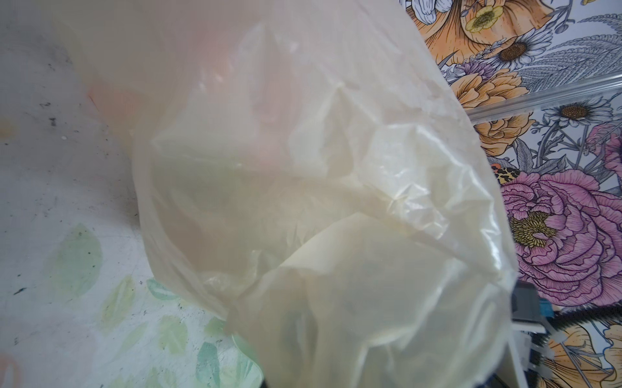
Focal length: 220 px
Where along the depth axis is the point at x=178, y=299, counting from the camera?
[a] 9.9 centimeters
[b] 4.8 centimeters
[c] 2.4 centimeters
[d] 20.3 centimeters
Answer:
d
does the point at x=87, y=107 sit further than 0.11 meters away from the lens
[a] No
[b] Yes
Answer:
b
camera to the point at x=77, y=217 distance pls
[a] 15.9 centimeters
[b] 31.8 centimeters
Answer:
a
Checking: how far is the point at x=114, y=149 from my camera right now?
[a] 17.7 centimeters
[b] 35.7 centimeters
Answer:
a
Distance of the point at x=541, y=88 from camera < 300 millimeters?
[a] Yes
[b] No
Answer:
b
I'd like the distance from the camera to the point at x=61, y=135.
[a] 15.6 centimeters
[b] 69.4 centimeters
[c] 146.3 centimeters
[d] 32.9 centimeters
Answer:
a
